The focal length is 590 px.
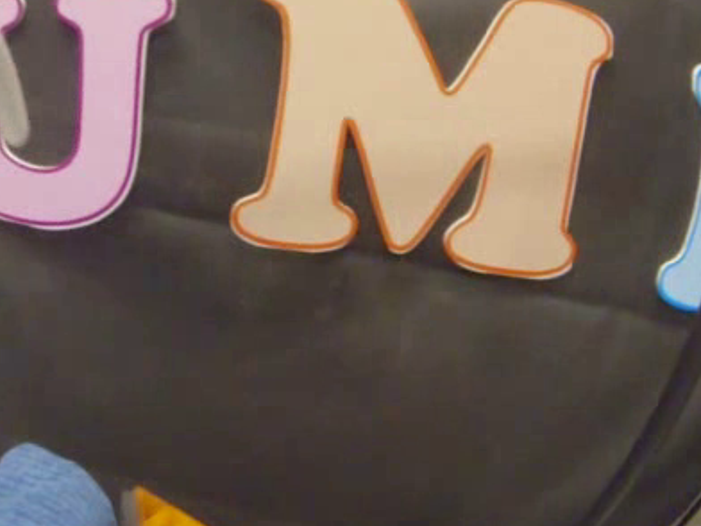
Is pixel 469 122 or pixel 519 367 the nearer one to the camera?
pixel 469 122

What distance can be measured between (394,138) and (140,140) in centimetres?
22.7

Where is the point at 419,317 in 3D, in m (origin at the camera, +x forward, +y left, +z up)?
(0.529, -0.066, -0.055)

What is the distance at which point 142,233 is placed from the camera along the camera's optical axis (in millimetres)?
489

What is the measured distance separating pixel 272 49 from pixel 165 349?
1.076 feet

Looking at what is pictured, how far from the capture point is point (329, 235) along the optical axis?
50.3 cm

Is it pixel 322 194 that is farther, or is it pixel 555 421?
pixel 555 421

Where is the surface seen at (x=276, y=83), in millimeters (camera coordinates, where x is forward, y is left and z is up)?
(475, 55, 176)

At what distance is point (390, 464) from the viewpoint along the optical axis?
0.556 m

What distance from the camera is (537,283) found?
1.767ft

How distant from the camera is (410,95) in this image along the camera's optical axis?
483 millimetres

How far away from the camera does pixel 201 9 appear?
0.458 metres

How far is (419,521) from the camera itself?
576mm

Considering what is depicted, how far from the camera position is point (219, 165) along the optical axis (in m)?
0.485

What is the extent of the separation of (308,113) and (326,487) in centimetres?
40.8

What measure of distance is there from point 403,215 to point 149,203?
0.229m

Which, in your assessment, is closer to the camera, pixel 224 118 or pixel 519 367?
pixel 224 118

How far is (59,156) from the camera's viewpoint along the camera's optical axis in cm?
47.4

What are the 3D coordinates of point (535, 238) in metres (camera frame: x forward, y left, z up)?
(0.529, -0.183, 0.024)

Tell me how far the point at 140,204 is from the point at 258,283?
5.29 inches

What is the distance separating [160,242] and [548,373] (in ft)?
1.365
